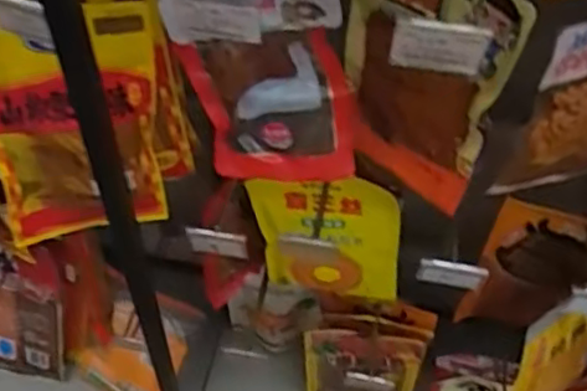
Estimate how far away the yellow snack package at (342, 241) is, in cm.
91.9
